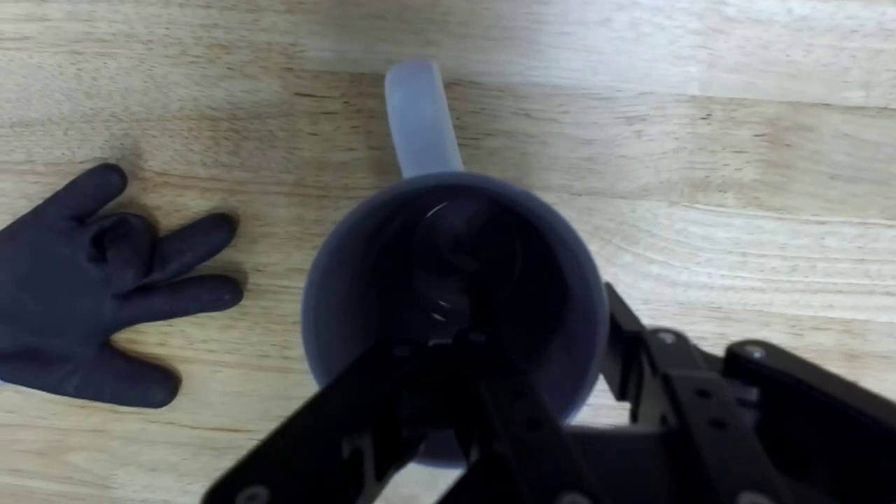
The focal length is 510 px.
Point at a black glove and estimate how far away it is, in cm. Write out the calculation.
Location: (63, 295)
Edges: (99, 401), (130, 212)
Span in pixels = √((130 − 99)² + (401 − 212)²) = 192 px
True span ≈ 10.6 cm
Distance = focal length × true span / span in pixels = 510 × 10.6 / 192 = 28.2 cm
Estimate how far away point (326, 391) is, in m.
0.105
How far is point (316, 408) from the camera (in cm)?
10.0
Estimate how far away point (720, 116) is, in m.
0.245
